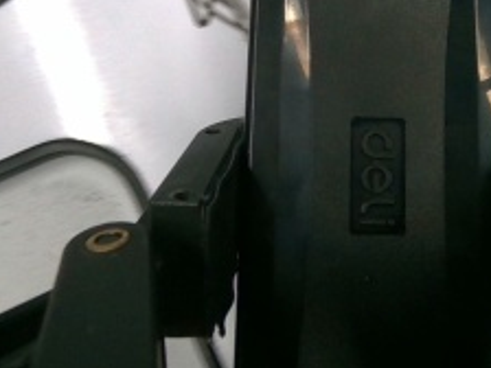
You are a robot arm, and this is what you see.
1. What would a ruler say the small logo is, lengthwise? Answer in meters.
0.018 metres
2. What's the depth of the small logo in this frame? Answer in meters.
0.077 metres
